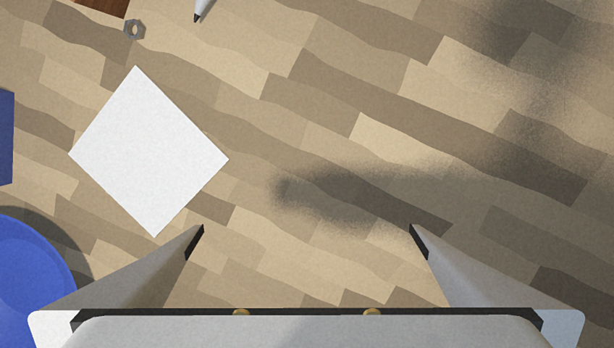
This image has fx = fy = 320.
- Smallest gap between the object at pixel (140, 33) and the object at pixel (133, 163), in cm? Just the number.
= 2
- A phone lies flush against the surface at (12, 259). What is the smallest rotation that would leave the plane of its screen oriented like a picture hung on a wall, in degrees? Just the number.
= 90
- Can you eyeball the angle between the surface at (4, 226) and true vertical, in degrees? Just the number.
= 58
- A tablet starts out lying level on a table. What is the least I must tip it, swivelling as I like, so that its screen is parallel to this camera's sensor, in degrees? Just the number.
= 15
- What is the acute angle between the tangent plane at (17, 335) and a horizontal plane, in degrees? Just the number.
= 32
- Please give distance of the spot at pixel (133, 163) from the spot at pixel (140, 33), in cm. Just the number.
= 10
